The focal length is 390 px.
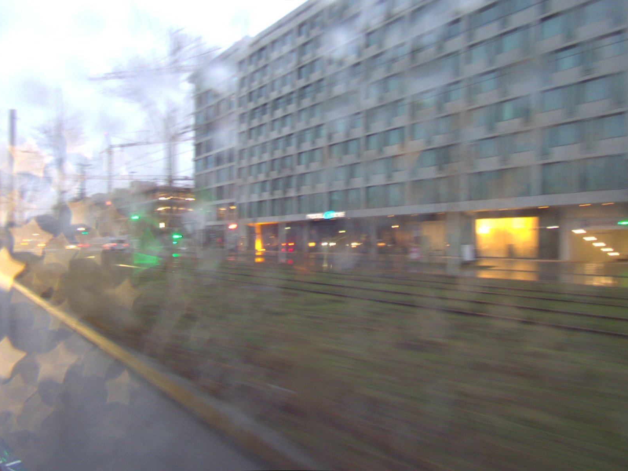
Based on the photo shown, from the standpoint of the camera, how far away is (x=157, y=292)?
9.88 metres

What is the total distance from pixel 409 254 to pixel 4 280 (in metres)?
33.8

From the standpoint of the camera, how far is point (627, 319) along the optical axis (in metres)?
6.70

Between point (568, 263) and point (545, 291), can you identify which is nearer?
point (545, 291)

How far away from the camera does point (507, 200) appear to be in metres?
33.4

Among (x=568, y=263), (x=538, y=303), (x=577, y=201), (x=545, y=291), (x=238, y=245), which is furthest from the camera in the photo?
(x=238, y=245)

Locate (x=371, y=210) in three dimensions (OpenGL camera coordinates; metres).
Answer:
(6.29, 2.59, -43.20)

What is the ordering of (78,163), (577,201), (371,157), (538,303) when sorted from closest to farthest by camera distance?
1. (538,303)
2. (78,163)
3. (577,201)
4. (371,157)

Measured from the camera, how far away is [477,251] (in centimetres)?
2883

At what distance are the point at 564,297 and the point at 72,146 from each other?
16.8 metres

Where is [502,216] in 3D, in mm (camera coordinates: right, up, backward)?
(16729, 1692, -35967)

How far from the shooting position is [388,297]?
29.1ft

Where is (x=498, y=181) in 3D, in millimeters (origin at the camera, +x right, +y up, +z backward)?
(15653, 4495, -34275)

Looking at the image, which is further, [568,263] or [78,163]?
[568,263]

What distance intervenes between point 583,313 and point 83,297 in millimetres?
10179

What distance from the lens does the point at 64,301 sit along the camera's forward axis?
8.06 m

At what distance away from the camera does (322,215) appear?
48.7m

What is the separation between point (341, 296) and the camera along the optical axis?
890 cm

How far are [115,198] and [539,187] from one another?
1669 inches

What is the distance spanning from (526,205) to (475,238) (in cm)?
588

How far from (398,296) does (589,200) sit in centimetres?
2730

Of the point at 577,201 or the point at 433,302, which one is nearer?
the point at 433,302

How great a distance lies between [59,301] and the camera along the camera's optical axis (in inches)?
320
